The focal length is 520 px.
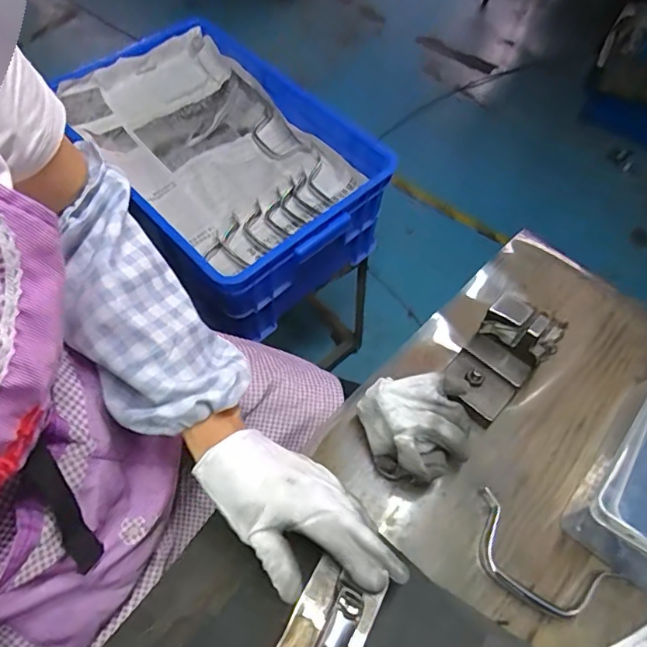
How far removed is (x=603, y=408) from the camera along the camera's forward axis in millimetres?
495

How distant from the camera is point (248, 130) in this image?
93.4cm

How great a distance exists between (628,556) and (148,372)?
1.313 feet

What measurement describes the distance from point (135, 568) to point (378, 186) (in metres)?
0.599

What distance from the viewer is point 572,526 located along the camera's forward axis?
17.12 inches

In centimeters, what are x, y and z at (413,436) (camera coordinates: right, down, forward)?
(7.2, 9.1, 41.4)

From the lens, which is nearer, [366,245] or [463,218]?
[366,245]

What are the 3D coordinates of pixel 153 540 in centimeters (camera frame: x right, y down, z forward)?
(-14.7, 18.8, 45.0)

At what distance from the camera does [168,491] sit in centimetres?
45.9

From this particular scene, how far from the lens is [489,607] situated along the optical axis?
40.8cm

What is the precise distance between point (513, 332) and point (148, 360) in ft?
1.018

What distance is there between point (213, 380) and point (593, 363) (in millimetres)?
375

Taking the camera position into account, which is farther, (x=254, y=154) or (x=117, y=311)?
(x=254, y=154)

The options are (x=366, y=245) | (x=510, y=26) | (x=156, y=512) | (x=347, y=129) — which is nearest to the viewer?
(x=156, y=512)

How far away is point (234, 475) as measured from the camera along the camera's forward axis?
37.9cm

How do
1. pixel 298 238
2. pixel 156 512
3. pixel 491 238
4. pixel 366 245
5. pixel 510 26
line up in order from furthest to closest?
pixel 510 26
pixel 491 238
pixel 366 245
pixel 298 238
pixel 156 512

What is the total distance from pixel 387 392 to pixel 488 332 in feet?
0.396

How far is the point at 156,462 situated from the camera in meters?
0.458

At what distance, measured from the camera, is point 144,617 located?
1.282 ft

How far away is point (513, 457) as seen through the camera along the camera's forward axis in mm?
468

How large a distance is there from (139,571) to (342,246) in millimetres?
553

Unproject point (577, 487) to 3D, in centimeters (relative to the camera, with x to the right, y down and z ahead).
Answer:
(22.5, 14.5, 45.9)

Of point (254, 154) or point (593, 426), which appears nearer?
point (593, 426)
